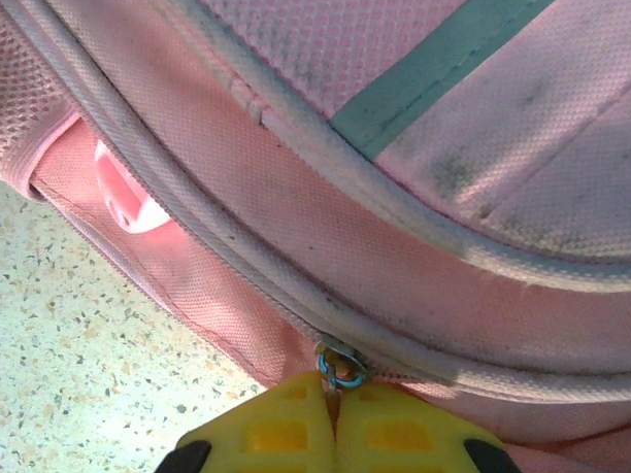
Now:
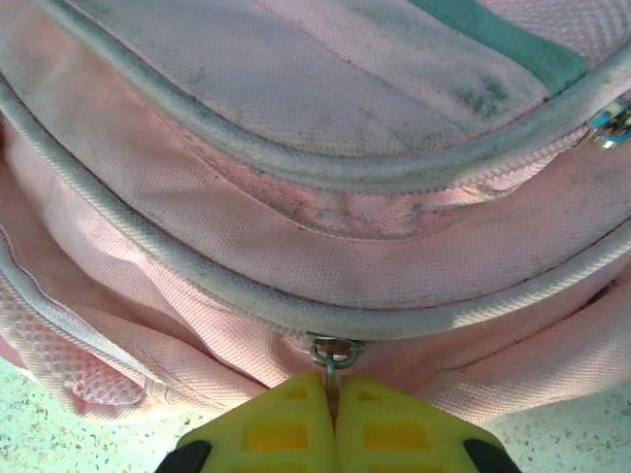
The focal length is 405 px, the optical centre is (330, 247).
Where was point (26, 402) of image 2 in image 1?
out of view
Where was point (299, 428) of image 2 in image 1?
on the gripper
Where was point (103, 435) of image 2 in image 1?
[28, 450]
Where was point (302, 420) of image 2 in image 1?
on the gripper
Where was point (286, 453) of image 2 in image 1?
on the gripper
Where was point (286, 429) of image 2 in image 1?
on the gripper
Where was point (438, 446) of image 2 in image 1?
on the gripper
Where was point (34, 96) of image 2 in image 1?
out of view
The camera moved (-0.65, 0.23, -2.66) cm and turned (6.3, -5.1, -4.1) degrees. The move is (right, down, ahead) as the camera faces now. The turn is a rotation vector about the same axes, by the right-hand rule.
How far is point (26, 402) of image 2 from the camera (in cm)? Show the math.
Match in image 1: out of view, so can't triangulate
Depth by eye ≈ 19.6 cm
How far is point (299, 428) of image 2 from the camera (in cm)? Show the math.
Match in image 1: it moves with the camera, so can't triangulate
Depth by eye ≈ 7.0 cm
